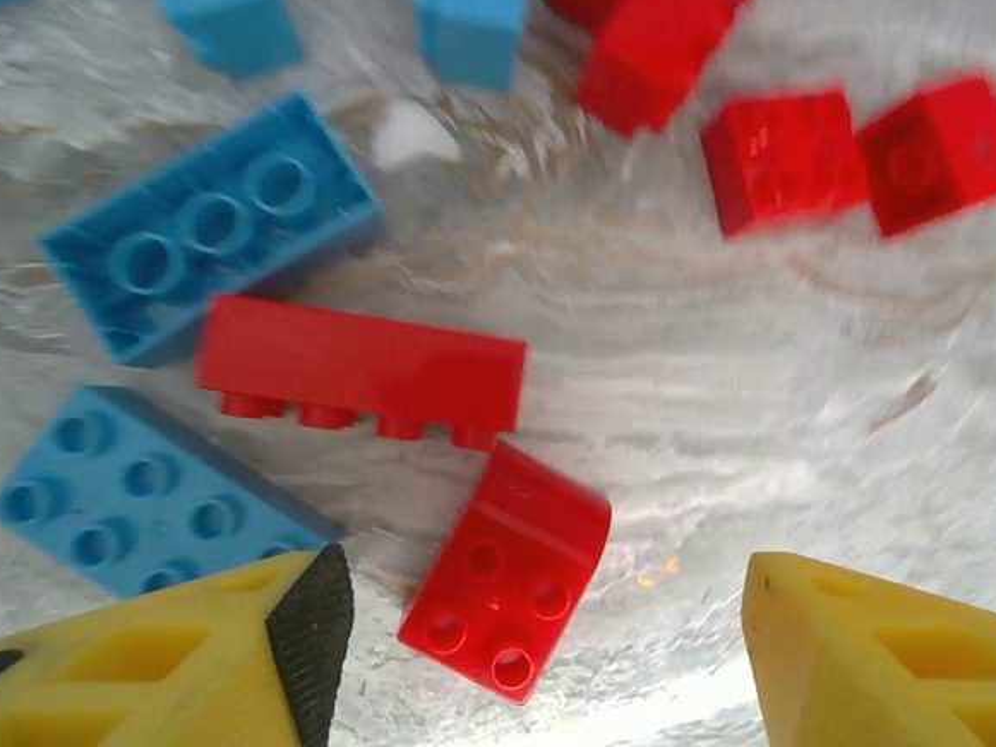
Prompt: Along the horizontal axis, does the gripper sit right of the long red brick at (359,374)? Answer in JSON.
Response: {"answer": true}

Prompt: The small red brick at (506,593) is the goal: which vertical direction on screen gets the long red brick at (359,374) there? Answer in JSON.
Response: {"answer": "down"}

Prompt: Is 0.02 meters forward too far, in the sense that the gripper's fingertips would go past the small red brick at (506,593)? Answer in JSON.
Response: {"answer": false}

